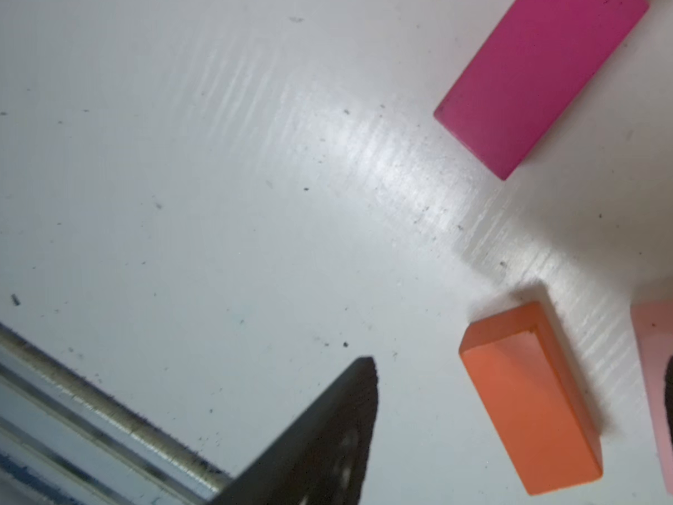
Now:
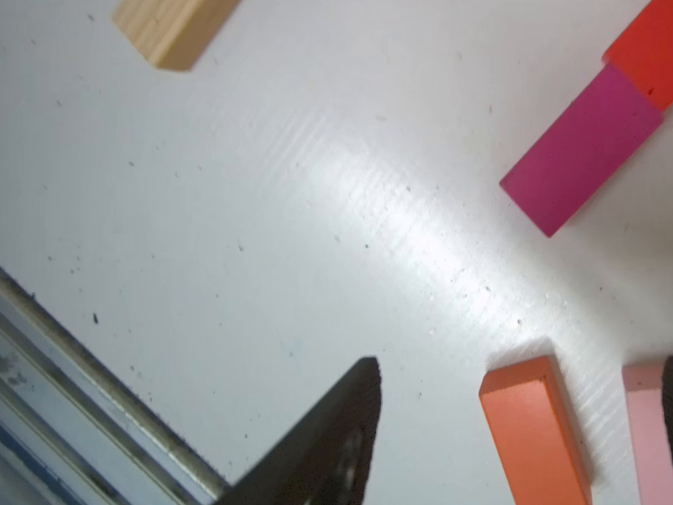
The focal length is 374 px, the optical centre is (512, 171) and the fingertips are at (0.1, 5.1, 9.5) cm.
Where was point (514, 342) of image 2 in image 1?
[498, 287]
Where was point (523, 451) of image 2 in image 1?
[517, 410]
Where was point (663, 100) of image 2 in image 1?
out of view
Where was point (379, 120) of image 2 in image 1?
[295, 23]
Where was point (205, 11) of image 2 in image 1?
out of view
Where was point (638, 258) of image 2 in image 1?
[646, 174]
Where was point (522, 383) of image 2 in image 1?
[509, 335]
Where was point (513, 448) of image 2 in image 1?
[505, 407]
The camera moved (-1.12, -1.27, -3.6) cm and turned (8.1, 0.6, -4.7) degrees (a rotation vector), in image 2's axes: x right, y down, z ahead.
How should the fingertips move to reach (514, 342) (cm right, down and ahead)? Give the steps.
Same point in image 1: (498, 287)
Lens distortion: small
Without the rotation = (498, 287) rotated by (-8.1, -0.6, 4.7) degrees = (481, 346)
Shift in x = 481 - 514 = -33 px
Pixels from centre = 481 - 512 = -31 px
Depth = (focal length * move right - pixels from centre * move ahead) / shift = (374 * (-1.12) - (-31) * (-3.6)) / (-33) = (-418.88 - 111.6) / (-33) = -530.48 / (-33) = 16.1 cm
Right of the camera: about 0.1 cm
Down from the camera: about 6.9 cm
From the fingertips = (right, down, depth) - fingertips = (0.1, 6.9, 16.1) - (0.1, 5.1, 9.5) = (0.0, 1.8, 6.6) cm
Would closing now pinch that exact spot? no
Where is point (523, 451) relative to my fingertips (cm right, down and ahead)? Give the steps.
Same point in image 1: (517, 410)
Lens distortion: small, but non-square pixels can throw off triangulation
Depth by eye: about 15.2 cm
Right of the camera: about 0.4 cm
Down from the camera: about 10.7 cm
From the fingertips = (right, down, depth) - fingertips = (0.4, 10.7, 15.2) - (0.1, 5.1, 9.5) = (0.3, 5.6, 5.7) cm
Would closing now pinch that exact spot? no
